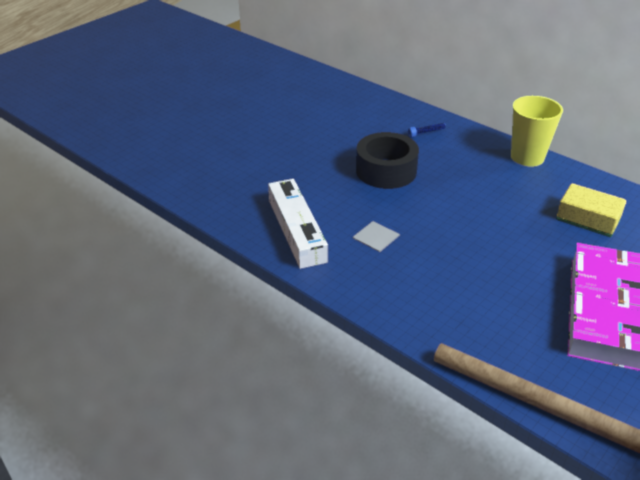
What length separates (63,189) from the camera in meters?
2.805

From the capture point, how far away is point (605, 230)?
1.130 meters

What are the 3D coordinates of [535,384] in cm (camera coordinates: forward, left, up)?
(88.1, -26.3, -17.6)

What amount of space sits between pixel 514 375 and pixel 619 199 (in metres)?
0.415

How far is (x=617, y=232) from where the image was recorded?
1143 mm

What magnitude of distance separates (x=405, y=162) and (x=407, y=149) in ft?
0.191

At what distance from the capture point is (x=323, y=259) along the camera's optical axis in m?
1.085

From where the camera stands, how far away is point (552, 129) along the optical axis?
123.8 cm

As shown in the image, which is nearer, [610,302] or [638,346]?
[638,346]

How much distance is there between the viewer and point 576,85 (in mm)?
1571

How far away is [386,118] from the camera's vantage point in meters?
1.422

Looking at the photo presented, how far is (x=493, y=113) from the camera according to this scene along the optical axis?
1.751 metres

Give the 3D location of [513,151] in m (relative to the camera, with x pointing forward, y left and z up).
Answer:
(1.293, -0.346, 0.158)

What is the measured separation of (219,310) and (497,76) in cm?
112.3

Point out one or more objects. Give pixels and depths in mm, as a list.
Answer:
- cup (533, 130): 1233 mm
- bolt (425, 129): 1366 mm

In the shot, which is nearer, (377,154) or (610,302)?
(610,302)

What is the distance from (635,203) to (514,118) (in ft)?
0.805

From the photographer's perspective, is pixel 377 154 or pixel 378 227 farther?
pixel 377 154
